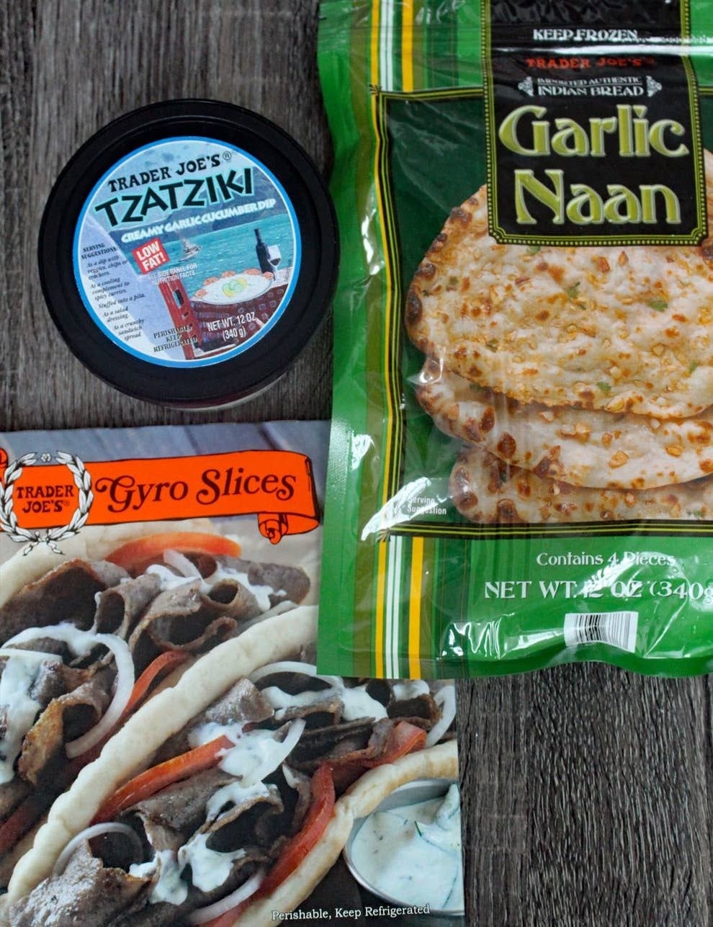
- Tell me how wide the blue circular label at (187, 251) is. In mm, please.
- I'd say 90 mm.
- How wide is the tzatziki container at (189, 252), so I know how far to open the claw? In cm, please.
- Somewhere near 11.7 cm.
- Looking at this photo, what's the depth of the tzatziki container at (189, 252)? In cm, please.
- About 45.1 cm.
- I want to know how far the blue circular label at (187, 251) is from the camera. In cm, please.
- I'd say 45.1 cm.
